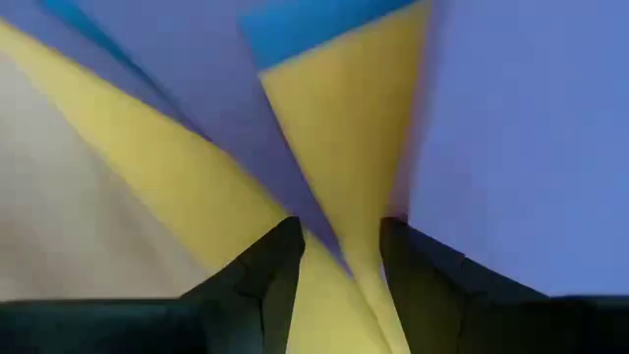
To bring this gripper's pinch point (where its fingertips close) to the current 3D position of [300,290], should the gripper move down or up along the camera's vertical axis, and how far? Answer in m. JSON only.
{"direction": "down", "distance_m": 0.023}

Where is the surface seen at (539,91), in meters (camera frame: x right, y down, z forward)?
(0.082, -0.031, 0.114)

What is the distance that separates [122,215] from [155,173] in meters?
0.02

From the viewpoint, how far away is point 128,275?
105 millimetres

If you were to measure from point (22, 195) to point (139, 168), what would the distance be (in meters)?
0.03

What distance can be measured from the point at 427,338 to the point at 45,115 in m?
0.12

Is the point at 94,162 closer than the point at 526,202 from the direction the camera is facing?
Yes

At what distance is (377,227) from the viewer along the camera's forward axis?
0.12 metres

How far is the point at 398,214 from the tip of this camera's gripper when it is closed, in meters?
0.03

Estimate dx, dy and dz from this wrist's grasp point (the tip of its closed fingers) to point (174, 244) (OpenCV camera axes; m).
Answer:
(-0.058, 0.004, 0.001)

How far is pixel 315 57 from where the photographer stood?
108mm

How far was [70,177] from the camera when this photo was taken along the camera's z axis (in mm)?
98

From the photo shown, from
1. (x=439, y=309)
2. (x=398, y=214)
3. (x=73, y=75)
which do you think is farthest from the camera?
(x=398, y=214)

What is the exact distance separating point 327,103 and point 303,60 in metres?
0.02

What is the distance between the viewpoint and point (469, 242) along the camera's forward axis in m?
0.13

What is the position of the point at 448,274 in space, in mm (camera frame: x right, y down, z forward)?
(28, 20, 66)

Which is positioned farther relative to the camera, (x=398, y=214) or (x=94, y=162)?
(x=398, y=214)

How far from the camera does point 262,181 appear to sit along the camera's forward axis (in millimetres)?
118

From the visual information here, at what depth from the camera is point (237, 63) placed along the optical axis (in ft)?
0.35

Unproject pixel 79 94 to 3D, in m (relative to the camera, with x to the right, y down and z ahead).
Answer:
(-0.074, -0.026, 0.100)

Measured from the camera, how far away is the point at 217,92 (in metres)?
0.11

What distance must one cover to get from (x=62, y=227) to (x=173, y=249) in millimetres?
33

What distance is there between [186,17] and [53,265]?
8.9 centimetres

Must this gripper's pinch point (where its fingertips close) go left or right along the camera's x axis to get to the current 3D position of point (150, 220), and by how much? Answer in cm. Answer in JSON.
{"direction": "left", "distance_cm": 6.5}

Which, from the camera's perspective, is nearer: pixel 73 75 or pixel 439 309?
pixel 439 309

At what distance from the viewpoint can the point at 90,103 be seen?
0.332 ft

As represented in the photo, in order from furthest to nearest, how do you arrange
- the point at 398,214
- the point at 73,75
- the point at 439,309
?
the point at 398,214, the point at 73,75, the point at 439,309
